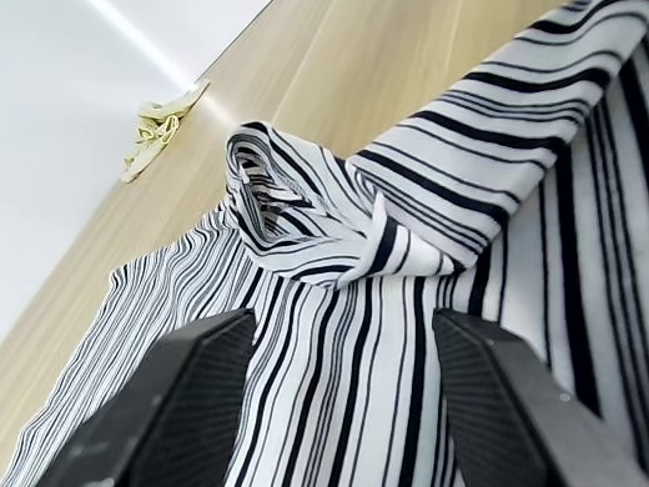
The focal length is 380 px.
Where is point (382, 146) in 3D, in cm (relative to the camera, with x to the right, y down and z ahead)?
(2.4, -4.0, 15.9)

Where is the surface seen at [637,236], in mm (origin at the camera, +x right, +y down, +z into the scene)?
(82, -2, 97)

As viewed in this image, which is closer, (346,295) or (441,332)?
(441,332)

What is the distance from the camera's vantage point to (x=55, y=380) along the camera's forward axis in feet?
1.08

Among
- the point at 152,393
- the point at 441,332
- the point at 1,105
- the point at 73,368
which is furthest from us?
the point at 1,105

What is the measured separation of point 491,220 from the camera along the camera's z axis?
118mm

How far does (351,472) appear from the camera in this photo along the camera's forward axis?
107 millimetres

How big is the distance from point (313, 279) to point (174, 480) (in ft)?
0.34

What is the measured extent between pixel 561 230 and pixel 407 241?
0.148ft

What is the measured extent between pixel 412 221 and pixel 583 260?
0.05 m

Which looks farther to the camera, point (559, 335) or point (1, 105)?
point (1, 105)

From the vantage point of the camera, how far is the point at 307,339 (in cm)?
13.9

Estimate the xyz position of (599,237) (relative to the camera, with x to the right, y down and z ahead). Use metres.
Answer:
(0.076, -0.002, 0.103)

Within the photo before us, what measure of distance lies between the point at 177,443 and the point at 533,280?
3.89 inches

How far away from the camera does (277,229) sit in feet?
0.66

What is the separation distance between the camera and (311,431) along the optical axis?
0.12 meters

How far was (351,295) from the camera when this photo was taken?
130 mm

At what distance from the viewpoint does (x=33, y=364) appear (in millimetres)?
410

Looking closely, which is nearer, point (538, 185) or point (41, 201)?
point (538, 185)

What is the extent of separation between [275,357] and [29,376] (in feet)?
1.26

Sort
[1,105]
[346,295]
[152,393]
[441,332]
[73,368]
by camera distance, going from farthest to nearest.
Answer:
[1,105]
[73,368]
[346,295]
[441,332]
[152,393]

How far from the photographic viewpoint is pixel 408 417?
0.11m

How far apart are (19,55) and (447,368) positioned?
0.94m
